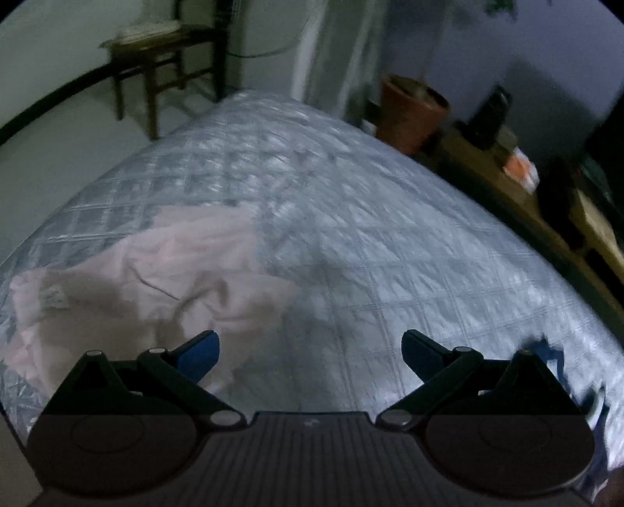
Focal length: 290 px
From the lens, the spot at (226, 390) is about 227 mm away.
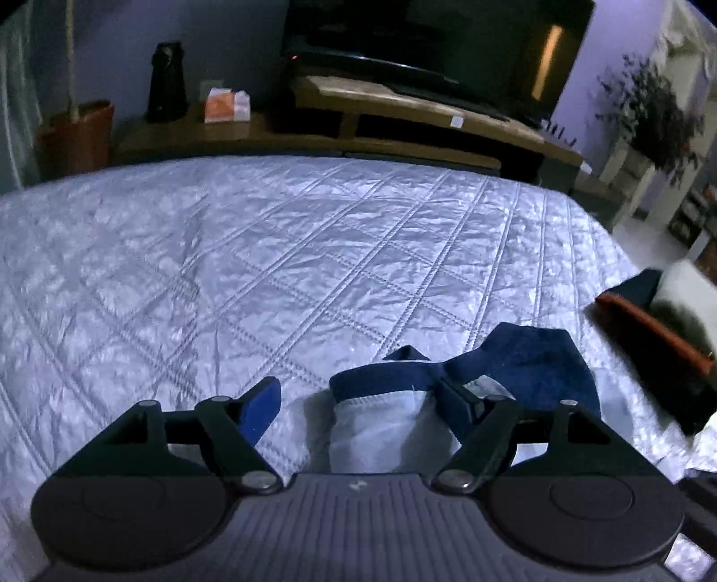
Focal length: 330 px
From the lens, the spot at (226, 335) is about 193 mm away.
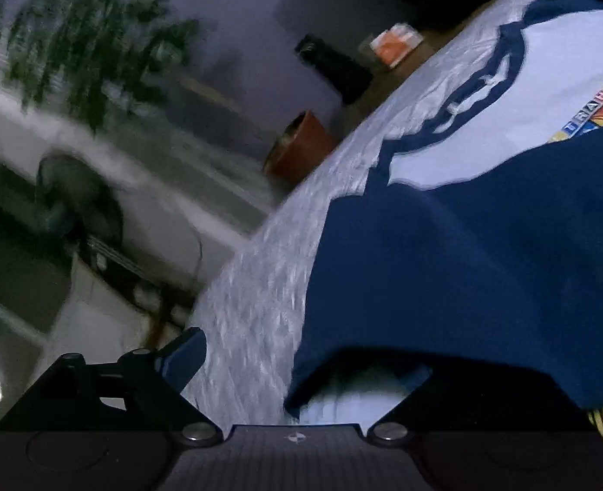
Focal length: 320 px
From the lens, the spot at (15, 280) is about 1540 mm away.
